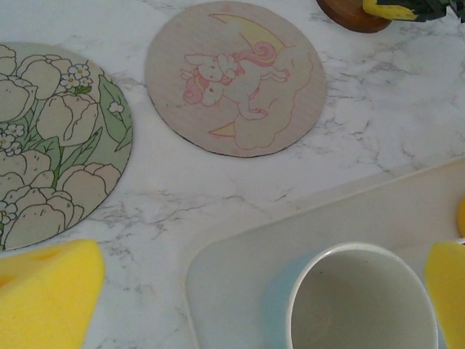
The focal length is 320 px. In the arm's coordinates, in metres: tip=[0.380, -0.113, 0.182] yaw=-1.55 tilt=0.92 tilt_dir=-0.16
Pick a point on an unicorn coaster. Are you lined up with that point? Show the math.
Unicorn coaster: pixel (237, 78)
Spot straight below the gripper: (214, 276)
Error right in the picture ≈ 0.010 m
Error up in the picture ≈ 0.182 m
Picture right, in the arm's axes = (cos(yaw), sin(yaw)) = (cos(-1.55), sin(-1.55)) = (0.021, -1.000)
Picture up, in the arm's axes = (-sin(yaw), cos(yaw)) = (1.000, 0.021)
Move = error right × picture right + error up × picture up = 0.010 × (0.021, -1.000) + 0.182 × (1.000, 0.021) = (0.182, -0.006) m
New position = tip + move = (0.380, -0.113) + (0.182, -0.006) = (0.562, -0.119) m
Distance to move = √(0.182² + (-0.006)²) = 0.182 m
Lined up (within 0.02 m)? 0.182 ≥ 0.02, so no
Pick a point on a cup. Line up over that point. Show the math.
Cup: pixel (351, 311)
Spot straight below the gripper: (214, 276)
Error right in the picture ≈ 0.096 m
Error up in the picture ≈ -0.024 m
Picture right, in the arm's axes = (cos(yaw), sin(yaw)) = (cos(-1.55), sin(-1.55)) = (0.021, -1.000)
Picture up, in the arm's axes = (-sin(yaw), cos(yaw)) = (1.000, 0.021)
Move = error right × picture right + error up × picture up = 0.096 × (0.021, -1.000) + (-0.024) × (1.000, 0.021) = (-0.022, -0.097) m
New position = tip + move = (0.380, -0.113) + (-0.022, -0.097) = (0.358, -0.210) m
Distance to move = √((-0.022)² + (-0.097)²) = 0.099 m
Lined up before moving (within 0.02 m)? 0.099 ≥ 0.02, so no
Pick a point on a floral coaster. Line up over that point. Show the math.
Floral coaster: pixel (49, 144)
Spot straight below the gripper: (214, 276)
Error right in the picture ≈ -0.139 m
Error up in the picture ≈ 0.096 m
Picture right, in the arm's axes = (cos(yaw), sin(yaw)) = (cos(-1.55), sin(-1.55)) = (0.021, -1.000)
Picture up, in the arm's axes = (-sin(yaw), cos(yaw)) = (1.000, 0.021)
Move = error right × picture right + error up × picture up = -0.139 × (0.021, -1.000) + 0.096 × (1.000, 0.021) = (0.093, 0.141) m
New position = tip + move = (0.380, -0.113) + (0.093, 0.141) = (0.473, 0.028) m
Distance to move = √(0.093² + 0.141²) = 0.169 m
Lined up before moving (within 0.02 m)? 0.169 ≥ 0.02, so no
